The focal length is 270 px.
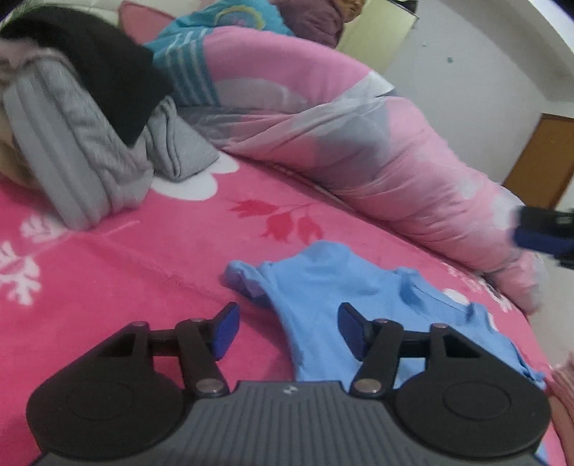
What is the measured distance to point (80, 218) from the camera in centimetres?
17.1

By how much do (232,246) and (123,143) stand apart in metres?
0.146

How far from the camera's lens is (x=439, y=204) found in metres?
0.465

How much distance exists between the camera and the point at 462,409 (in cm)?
4.4

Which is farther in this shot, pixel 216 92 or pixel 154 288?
pixel 216 92

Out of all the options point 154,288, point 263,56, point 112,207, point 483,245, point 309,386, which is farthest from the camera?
point 483,245

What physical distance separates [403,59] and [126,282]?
2589mm

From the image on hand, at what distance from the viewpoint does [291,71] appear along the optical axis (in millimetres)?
381

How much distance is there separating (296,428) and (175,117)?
0.344m

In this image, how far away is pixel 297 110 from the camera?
41.6 cm

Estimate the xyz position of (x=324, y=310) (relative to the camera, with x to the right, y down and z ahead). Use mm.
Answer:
(32, 58, 230)

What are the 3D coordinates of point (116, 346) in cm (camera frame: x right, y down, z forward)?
(-6.0, 3.6, 7.5)

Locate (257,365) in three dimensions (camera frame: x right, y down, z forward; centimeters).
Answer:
(-2.1, 8.2, 16.9)

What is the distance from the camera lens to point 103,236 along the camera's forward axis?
18.0 cm

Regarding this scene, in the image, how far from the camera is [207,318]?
181 millimetres

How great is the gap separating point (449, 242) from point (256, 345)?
50.9 cm

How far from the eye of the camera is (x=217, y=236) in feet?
0.861

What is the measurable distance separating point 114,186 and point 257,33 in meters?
0.366

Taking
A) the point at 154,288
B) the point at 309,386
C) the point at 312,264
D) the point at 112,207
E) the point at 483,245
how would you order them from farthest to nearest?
the point at 483,245
the point at 312,264
the point at 112,207
the point at 154,288
the point at 309,386

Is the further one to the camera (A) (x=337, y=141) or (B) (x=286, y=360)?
(A) (x=337, y=141)

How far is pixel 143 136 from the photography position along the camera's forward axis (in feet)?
0.790

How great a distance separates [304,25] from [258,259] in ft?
2.269

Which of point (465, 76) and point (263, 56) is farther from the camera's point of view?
point (465, 76)
